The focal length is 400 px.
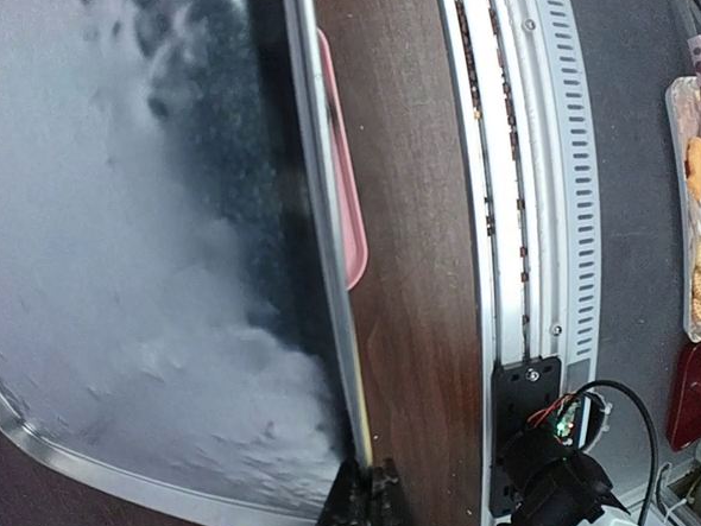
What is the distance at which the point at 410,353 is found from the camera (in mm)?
329

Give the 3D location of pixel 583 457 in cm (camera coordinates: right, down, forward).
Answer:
(20.0, 16.8, 27.6)

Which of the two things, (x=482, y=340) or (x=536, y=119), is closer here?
(x=536, y=119)

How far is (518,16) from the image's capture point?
10.91 inches

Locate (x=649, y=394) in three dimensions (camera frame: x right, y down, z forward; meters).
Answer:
(0.348, 0.153, 0.359)

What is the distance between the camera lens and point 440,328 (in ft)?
1.073

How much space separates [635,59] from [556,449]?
38.5 cm

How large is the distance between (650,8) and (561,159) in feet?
0.729

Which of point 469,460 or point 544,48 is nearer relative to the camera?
point 544,48

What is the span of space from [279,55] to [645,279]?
0.416 m

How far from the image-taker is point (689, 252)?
31.4 centimetres

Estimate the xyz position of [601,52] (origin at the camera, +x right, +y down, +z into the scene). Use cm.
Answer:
(23.1, -19.8, 28.6)

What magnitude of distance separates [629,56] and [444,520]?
1.719 feet

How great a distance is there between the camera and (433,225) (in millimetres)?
310

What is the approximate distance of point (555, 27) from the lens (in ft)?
0.920

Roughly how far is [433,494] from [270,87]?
0.416m

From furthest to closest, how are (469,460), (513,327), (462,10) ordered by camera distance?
(469,460)
(513,327)
(462,10)

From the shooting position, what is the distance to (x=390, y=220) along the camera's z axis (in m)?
0.307

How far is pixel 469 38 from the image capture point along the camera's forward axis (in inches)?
11.15

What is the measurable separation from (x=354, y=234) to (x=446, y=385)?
158 mm

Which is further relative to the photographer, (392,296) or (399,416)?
(399,416)

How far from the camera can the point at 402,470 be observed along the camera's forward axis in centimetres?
35.3

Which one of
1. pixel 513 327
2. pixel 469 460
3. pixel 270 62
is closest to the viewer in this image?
pixel 270 62
